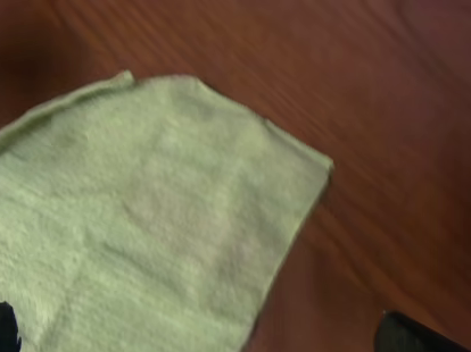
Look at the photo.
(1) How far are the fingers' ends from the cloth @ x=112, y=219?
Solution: 240 mm
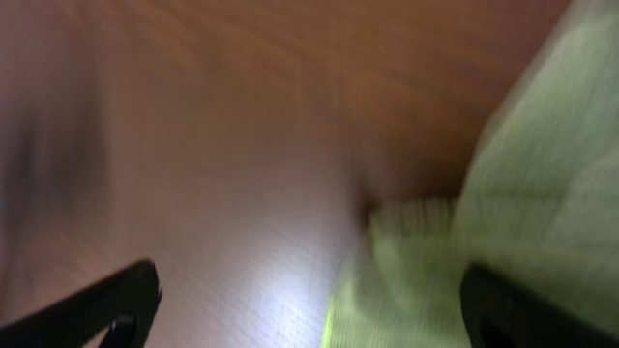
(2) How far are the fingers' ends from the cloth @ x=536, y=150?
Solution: 107 mm
